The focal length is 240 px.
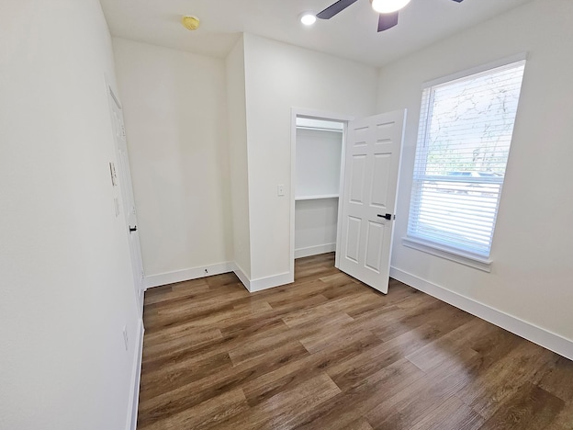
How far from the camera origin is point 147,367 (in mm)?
1742

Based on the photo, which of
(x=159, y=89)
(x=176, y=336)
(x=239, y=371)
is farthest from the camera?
(x=159, y=89)

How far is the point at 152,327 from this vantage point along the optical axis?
85.6 inches

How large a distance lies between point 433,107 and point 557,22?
37.9 inches

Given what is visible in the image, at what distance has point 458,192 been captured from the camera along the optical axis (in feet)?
7.88

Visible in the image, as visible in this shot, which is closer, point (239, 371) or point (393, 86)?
point (239, 371)

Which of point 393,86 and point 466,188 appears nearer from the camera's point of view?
point 466,188

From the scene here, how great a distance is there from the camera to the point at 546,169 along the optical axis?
6.13 ft

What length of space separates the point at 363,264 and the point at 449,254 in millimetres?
930

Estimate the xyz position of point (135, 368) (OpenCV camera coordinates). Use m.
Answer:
(-1.01, 1.03, 1.58)

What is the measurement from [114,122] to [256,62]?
1.42m

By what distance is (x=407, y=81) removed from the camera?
281cm

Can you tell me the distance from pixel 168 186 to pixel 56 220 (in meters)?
2.17

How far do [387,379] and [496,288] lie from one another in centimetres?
145

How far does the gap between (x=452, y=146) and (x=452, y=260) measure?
1197mm

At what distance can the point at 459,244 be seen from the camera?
97.1 inches

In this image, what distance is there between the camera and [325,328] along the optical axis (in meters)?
2.17

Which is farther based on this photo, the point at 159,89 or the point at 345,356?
the point at 159,89

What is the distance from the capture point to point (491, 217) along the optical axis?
2191 mm

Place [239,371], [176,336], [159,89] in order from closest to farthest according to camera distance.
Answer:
[239,371], [176,336], [159,89]

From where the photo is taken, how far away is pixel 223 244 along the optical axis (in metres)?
3.21

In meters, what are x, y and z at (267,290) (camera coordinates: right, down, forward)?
(-0.22, 0.90, 2.81)

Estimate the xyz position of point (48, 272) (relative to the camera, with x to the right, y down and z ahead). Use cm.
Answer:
(-67, 16, 66)
